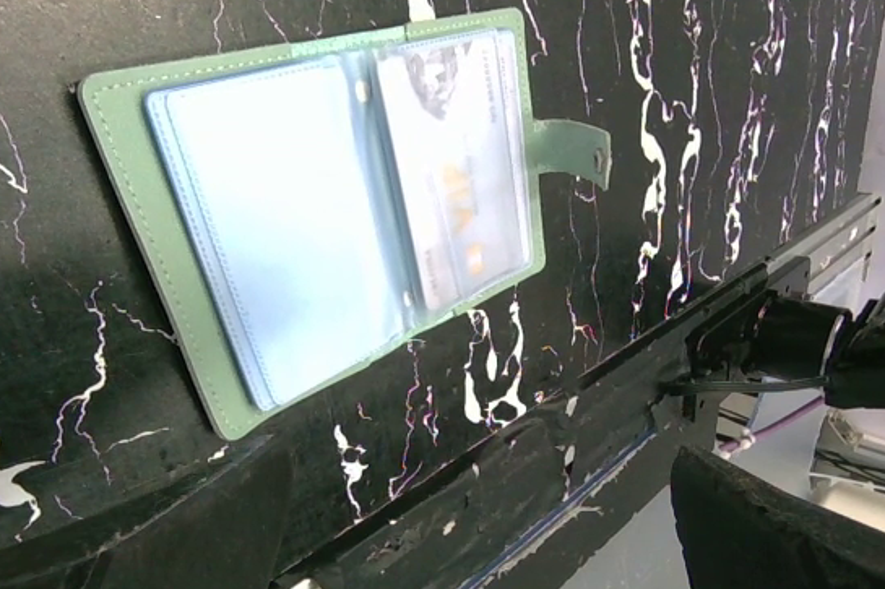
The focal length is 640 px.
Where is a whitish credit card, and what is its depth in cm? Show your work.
Location: (445, 93)
Edge pixels: (443, 40), (485, 285)
Apparent size = √((485 − 443)² + (285 − 40)²) = 249 px
Actual size ≈ 8.8 cm
Distance from the camera = focal length × actual size ÷ apparent size = 640 × 8.8 ÷ 249 = 22.6 cm
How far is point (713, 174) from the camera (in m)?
0.390
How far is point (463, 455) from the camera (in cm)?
29.1
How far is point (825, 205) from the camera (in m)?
0.555
